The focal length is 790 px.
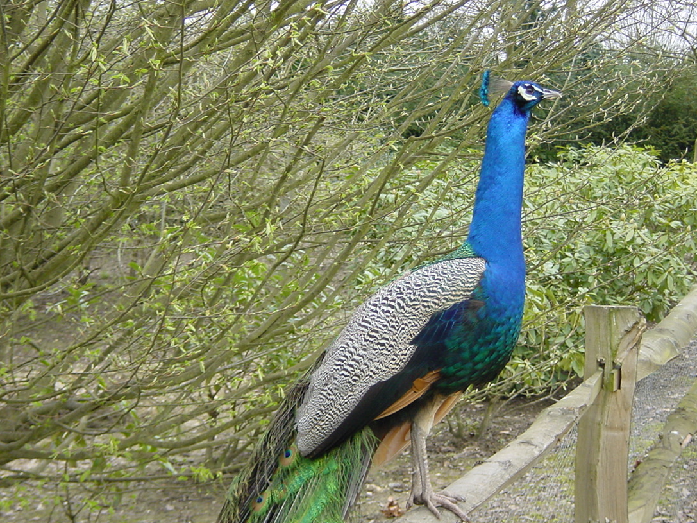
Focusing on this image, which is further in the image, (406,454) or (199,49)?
(406,454)

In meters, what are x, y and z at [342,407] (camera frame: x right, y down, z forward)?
(-0.02, 0.45, 2.47)

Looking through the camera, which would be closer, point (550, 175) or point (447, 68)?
point (447, 68)

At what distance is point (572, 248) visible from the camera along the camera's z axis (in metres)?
5.69

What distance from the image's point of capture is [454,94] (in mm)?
3677

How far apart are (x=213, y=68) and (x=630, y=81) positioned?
244cm

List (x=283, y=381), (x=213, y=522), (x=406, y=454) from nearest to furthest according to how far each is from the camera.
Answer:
(x=283, y=381), (x=213, y=522), (x=406, y=454)

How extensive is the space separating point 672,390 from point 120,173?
3.69m

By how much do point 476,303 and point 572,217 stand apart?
2.57 m

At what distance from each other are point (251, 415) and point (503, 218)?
1.52 meters

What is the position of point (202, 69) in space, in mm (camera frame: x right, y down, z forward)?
(-814, -1071, 4458)

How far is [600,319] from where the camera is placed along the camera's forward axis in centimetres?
257

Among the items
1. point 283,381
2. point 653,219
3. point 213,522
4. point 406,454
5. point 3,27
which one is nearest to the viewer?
point 3,27

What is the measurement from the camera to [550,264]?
5.57 m

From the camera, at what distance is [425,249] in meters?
4.22

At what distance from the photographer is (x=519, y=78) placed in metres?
3.91

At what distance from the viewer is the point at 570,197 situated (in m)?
4.46

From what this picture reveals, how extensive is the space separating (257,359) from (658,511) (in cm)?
210

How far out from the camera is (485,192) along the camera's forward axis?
272 cm

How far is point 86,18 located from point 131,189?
2.67 ft

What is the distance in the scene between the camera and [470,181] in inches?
172

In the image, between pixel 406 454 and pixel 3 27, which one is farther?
pixel 406 454

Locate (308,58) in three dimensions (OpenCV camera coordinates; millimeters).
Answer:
(-193, -982, 3870)
